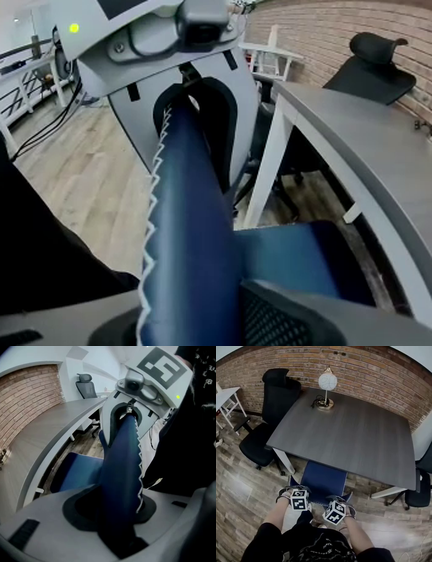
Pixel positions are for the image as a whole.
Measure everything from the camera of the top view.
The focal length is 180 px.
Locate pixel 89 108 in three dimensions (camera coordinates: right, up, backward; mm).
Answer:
(-1618, 850, -2076)

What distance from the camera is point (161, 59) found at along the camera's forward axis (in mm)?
107

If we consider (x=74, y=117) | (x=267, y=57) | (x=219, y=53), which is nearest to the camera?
(x=219, y=53)

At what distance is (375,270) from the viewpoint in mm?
748

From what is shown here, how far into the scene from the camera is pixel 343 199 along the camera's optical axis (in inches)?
43.42

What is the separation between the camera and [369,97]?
2.080ft

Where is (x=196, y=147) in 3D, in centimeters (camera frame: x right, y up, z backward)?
(-1.2, 1.6, -11.4)

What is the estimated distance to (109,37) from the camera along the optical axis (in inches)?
3.47

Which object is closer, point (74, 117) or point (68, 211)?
point (68, 211)

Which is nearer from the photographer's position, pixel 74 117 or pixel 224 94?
pixel 224 94

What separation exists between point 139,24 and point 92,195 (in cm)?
123.1

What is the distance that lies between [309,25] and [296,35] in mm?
229

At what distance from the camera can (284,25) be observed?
178.4 cm

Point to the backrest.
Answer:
[189,234]

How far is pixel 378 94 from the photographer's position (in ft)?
1.945

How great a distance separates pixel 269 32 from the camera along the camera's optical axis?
7.245ft

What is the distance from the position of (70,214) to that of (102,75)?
1199 mm

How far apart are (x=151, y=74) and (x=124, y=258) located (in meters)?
0.910
